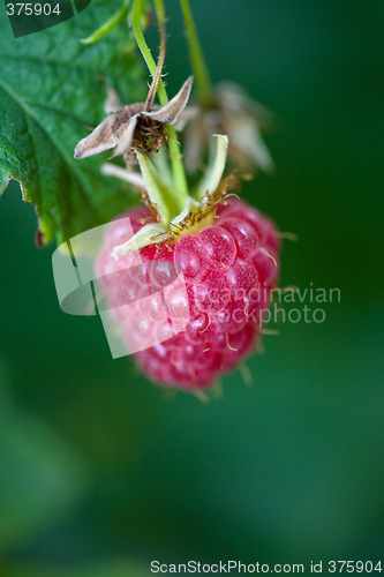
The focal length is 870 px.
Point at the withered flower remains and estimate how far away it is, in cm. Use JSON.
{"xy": [135, 124], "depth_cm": 8.5}
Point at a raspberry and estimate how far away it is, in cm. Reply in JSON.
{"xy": [193, 293], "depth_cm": 8.9}
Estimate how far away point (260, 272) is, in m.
0.093
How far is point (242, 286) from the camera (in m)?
0.089
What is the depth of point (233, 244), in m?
0.089
